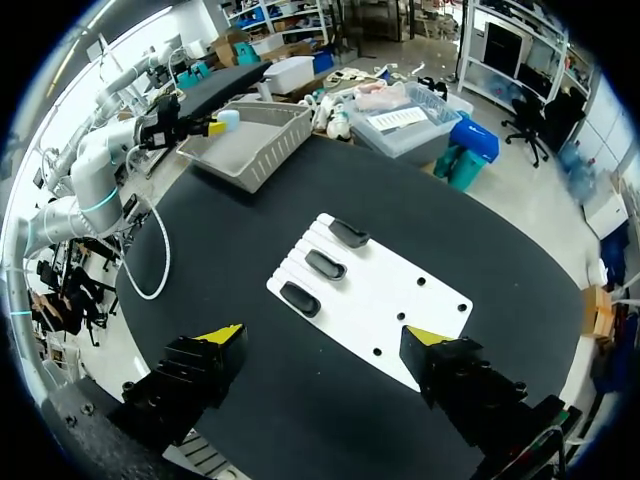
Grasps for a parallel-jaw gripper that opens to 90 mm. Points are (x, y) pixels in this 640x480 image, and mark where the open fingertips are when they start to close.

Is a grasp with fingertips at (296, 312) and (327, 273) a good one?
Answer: No

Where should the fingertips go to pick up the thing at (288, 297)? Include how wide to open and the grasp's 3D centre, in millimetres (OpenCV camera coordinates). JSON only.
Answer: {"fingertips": [[293, 314], [313, 287]], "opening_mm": 50, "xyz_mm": [-31, 73, 303]}

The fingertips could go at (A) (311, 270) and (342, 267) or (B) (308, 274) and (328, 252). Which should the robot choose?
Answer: B

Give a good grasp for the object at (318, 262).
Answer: [[317, 281], [336, 256]]

